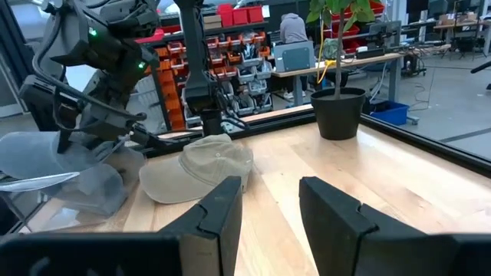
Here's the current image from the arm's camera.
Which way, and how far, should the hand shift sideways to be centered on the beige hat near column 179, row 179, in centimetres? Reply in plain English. The lateral offset of the beige hat near column 179, row 179 from the gripper fingertips is 12.5 centimetres left.
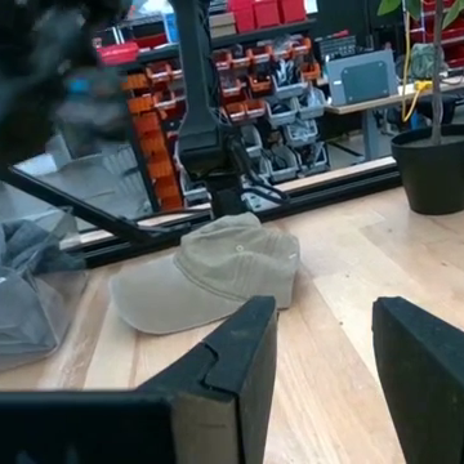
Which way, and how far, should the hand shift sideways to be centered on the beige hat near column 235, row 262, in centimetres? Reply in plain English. The lateral offset of the beige hat near column 235, row 262 from the gripper fingertips is 6.2 centimetres left.
